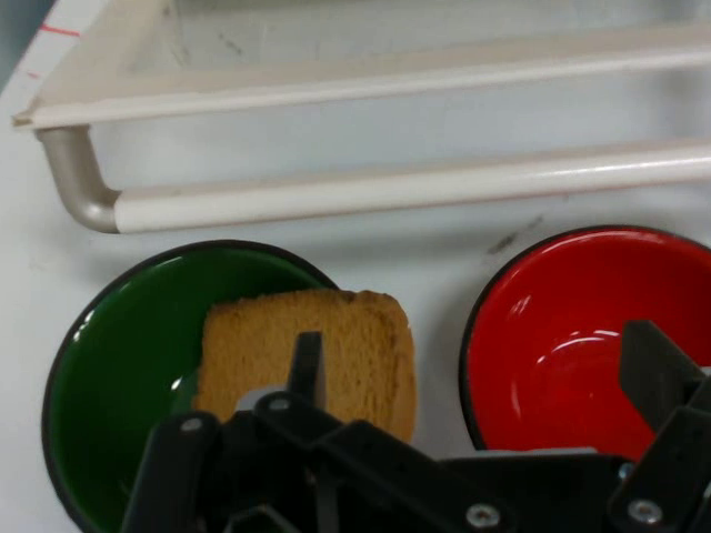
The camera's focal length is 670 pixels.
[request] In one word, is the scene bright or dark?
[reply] Bright
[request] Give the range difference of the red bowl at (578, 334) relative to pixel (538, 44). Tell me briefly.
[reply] The red bowl at (578, 334) is farther from the camera than pixel (538, 44) by 8.9 centimetres.
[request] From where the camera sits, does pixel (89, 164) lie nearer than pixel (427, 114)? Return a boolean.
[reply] true
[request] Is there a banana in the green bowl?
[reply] No, there is no banana in the green bowl.
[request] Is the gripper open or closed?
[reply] It is open.
